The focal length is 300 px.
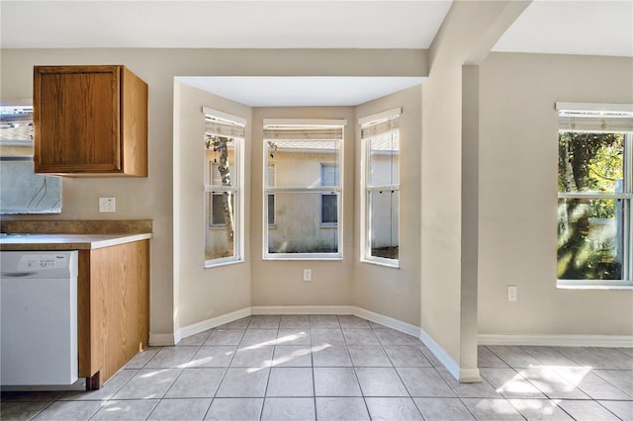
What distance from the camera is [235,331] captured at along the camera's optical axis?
2.69 metres

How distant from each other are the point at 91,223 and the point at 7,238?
486mm

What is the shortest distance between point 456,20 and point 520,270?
1.96m

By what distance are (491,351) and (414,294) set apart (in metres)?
0.68

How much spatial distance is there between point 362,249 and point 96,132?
95.2 inches

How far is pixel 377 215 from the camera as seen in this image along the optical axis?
3018 mm

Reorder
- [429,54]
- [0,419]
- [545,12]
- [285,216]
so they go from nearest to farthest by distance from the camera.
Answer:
[0,419]
[545,12]
[429,54]
[285,216]

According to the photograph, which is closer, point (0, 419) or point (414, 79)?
point (0, 419)

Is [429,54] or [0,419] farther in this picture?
[429,54]

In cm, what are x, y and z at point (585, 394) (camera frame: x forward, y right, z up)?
(180, 161, -111)

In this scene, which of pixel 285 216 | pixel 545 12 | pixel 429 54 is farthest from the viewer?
pixel 285 216

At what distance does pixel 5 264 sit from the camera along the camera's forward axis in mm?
1693

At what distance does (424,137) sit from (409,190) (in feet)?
1.51

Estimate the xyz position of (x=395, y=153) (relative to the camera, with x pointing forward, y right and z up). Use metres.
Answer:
(2.87, 0.75, 0.54)

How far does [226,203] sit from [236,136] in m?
0.67

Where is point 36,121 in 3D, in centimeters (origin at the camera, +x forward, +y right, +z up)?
(206, -192, 61)

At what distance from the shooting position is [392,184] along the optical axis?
2881mm

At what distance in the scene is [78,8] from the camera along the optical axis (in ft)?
6.72

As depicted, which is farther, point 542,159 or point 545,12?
point 542,159

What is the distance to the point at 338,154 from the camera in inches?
126

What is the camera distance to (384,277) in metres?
2.87

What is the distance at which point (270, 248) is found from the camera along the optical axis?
321 centimetres

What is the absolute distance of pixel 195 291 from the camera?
105 inches
